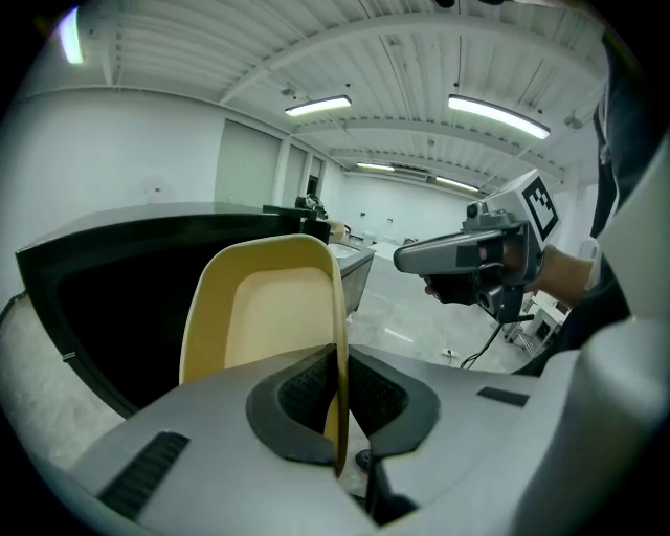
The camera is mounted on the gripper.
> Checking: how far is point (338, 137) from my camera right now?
3.28 m.
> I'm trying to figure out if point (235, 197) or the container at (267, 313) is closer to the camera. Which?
The container at (267, 313).
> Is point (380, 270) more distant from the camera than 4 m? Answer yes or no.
No.
